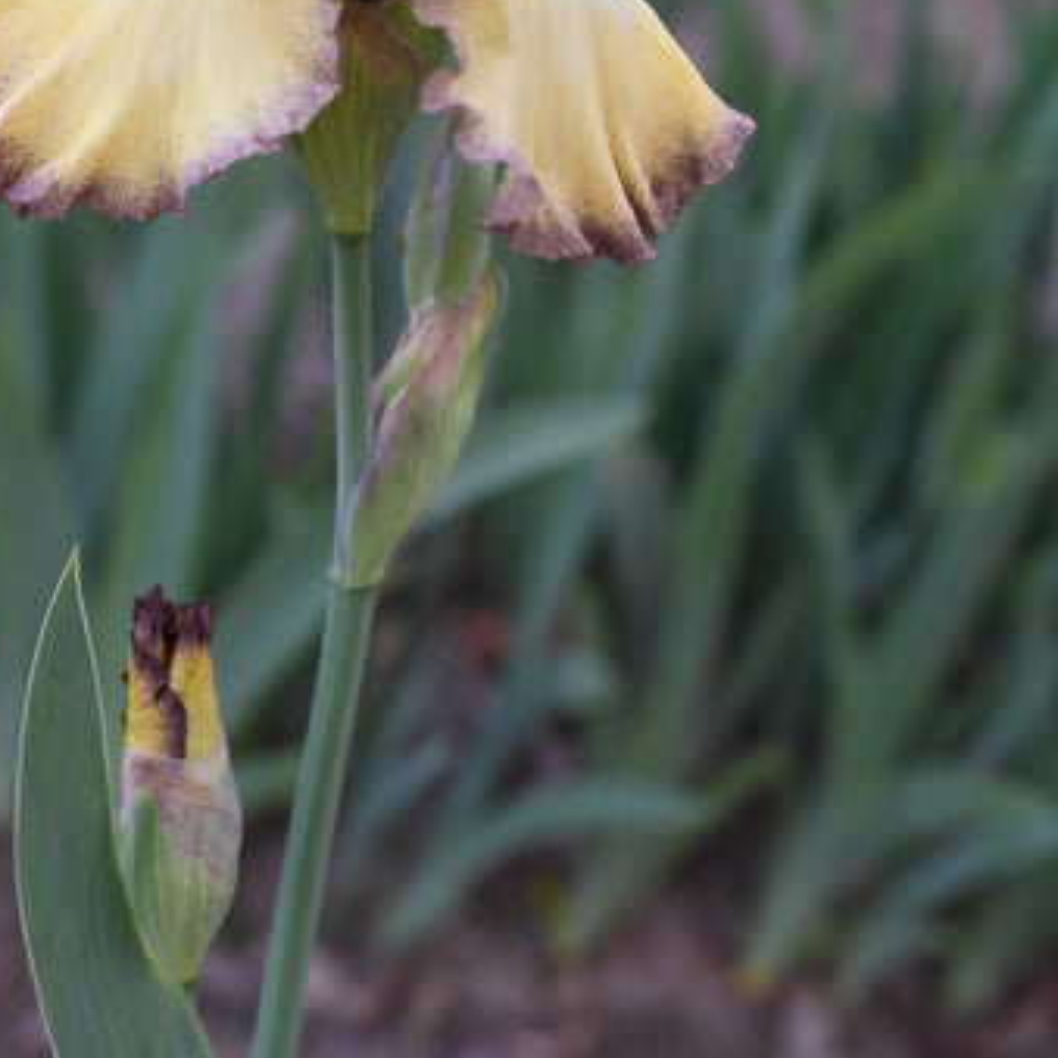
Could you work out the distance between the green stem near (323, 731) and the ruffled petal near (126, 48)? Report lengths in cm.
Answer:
13.3 cm
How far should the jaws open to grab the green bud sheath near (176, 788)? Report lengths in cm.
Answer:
2.0 cm
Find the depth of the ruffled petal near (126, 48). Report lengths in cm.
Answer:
43.2 cm
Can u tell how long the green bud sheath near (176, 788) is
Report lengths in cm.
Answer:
6.9 cm
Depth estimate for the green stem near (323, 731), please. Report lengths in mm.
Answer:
494 mm
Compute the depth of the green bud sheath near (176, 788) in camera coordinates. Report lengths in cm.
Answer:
49.6 cm
